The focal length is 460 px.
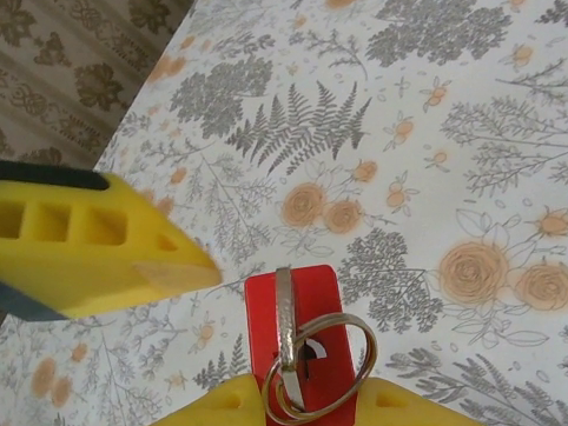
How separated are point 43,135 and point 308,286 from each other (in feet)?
2.11

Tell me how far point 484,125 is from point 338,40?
0.19 metres

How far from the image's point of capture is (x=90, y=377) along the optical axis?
1.414 feet

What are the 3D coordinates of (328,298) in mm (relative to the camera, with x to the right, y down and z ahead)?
(9, 18, 96)

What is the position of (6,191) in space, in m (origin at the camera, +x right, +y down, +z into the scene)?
(-0.069, -0.005, 0.117)

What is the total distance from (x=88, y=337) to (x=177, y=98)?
0.953 feet

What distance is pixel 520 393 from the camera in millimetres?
231

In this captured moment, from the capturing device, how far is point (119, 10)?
67.2 centimetres

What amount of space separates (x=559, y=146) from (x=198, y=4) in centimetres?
53.2

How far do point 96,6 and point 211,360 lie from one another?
1.755 feet

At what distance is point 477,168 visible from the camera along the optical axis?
0.989ft

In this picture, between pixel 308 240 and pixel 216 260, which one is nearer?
pixel 308 240

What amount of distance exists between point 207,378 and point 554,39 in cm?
35.0

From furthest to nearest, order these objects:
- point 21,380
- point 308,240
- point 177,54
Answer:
1. point 177,54
2. point 21,380
3. point 308,240

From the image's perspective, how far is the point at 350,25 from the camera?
442mm

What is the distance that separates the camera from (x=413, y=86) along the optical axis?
14.33 inches

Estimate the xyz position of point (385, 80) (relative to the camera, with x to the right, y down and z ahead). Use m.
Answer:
(0.085, -0.110, 0.384)

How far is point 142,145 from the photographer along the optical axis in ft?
1.85

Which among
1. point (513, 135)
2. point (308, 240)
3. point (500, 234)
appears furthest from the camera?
point (308, 240)

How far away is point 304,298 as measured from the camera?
9.6 centimetres

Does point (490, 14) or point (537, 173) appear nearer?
point (537, 173)

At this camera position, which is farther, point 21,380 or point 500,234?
point 21,380

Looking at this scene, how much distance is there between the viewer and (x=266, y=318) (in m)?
0.10
